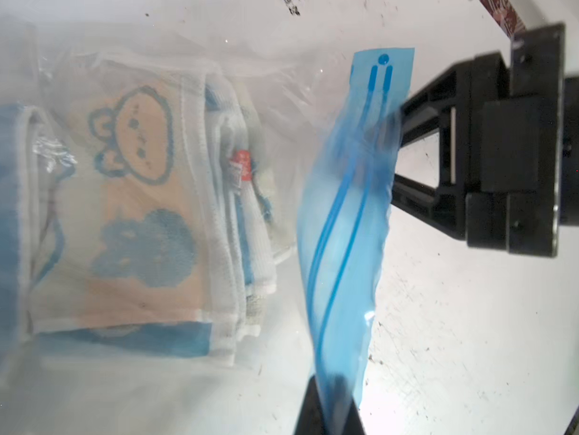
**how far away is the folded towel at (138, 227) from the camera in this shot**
around 24.1 cm

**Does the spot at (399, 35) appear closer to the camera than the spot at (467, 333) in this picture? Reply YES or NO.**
NO

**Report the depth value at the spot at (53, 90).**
around 26.2 cm

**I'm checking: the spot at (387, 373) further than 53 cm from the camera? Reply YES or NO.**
NO

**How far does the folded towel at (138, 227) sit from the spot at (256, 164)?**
around 9.8 cm

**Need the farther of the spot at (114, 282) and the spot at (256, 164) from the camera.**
the spot at (256, 164)

